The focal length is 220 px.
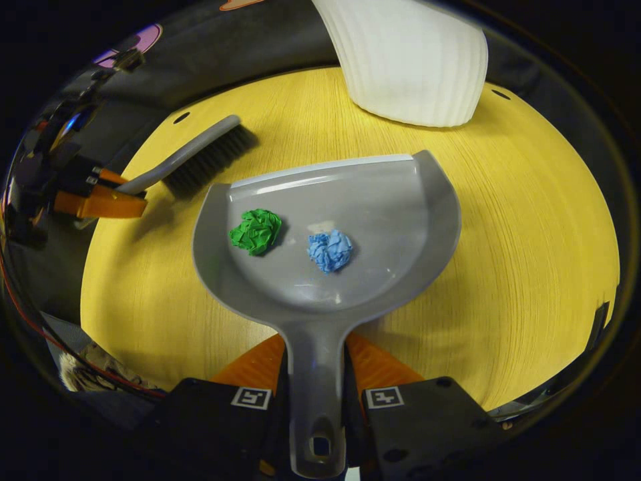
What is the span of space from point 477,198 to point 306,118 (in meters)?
0.241

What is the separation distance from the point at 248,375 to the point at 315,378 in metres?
0.034

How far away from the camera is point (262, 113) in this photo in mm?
283

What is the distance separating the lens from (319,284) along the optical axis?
0.159 m

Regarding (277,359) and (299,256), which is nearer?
(277,359)

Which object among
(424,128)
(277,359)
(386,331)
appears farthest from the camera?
(424,128)

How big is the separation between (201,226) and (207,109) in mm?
409

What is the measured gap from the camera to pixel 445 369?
111 mm

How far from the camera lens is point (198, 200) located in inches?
8.86

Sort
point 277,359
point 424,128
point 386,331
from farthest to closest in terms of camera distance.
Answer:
point 424,128
point 386,331
point 277,359

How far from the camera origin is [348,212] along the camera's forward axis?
0.178 metres

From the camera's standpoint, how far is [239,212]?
7.86 inches

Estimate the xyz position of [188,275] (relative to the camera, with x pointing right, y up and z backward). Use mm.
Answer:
(-133, -40, -184)

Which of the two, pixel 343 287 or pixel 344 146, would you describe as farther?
pixel 344 146

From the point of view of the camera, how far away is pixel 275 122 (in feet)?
0.860

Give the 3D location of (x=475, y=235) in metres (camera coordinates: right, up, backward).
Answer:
(0.132, 0.006, -0.148)

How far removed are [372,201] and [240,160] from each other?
176 millimetres

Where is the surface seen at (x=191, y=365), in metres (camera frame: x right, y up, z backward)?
(-0.125, -0.138, -0.146)

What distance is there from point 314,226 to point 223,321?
0.124 m

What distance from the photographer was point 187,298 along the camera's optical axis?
6.82 inches

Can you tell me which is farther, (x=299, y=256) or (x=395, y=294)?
(x=299, y=256)

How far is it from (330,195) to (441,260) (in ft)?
0.368

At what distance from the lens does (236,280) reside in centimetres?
16.0
